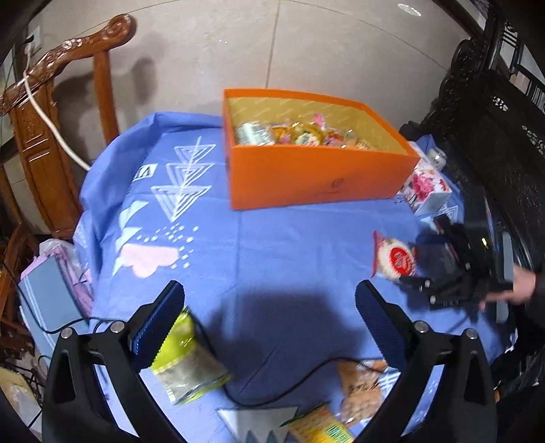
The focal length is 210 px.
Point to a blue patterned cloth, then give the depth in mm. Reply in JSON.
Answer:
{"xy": [272, 245], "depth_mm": 292}

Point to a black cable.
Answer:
[282,396]

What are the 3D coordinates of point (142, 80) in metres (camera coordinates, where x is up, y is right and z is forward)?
(0.339, -0.299, 0.338)

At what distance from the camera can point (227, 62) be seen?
14.03 inches

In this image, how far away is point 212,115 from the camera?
0.436 metres

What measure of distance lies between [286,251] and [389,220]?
21.9cm

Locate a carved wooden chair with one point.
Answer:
(51, 102)

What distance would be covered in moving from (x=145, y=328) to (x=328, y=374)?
22.5 cm

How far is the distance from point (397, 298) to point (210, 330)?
0.268m

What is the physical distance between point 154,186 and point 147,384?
31.1 cm

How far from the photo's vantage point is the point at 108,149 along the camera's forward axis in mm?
288

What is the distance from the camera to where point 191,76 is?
0.366 meters

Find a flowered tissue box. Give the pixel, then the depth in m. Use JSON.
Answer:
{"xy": [427, 190], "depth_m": 0.322}

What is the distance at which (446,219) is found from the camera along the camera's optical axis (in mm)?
376

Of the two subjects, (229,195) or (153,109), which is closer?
(229,195)

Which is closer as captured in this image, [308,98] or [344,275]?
[344,275]

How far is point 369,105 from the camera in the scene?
18.45 inches

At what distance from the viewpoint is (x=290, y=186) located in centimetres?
29.8

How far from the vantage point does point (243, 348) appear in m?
0.207

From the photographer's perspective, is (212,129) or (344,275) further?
(212,129)

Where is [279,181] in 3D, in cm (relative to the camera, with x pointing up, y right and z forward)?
(5.9, 1.4, 28.3)

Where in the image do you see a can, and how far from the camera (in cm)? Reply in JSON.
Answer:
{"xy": [437, 157], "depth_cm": 41.9}

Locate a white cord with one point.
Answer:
(56,132)
